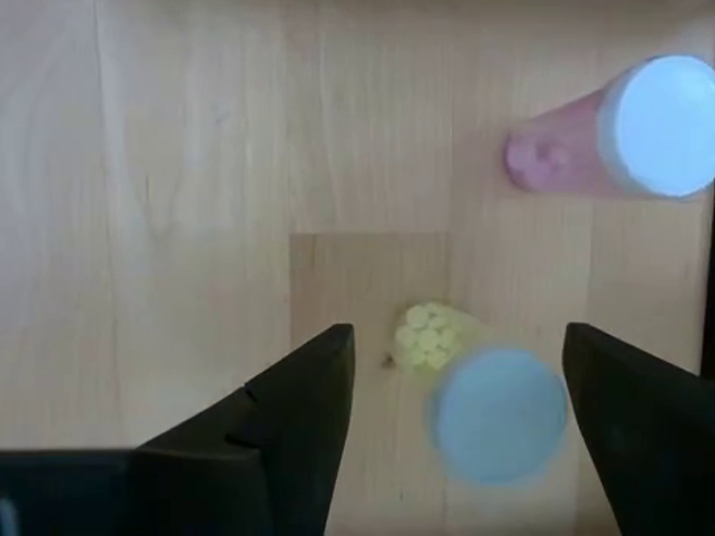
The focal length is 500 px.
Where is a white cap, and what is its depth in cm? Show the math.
Location: (669, 109)
Endpoints: (667, 56), (667, 195)
Size in the image = 195 - 56 = 139 px
Real size ~ 2.5 cm
Distance from the camera = focal length * real size / size in the image = 500 * 2.5 / 139 = 9.0 cm
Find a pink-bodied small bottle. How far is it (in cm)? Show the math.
Location: (633, 141)
Endpoints: (620, 75), (620, 195)
Size in the image = 195 - 75 = 120 px
Real size ~ 2.3 cm
Distance from the camera = focal length * real size / size in the image = 500 * 2.3 / 120 = 9.6 cm
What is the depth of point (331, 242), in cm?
14.6
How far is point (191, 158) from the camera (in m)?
0.136
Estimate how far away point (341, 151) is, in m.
0.144
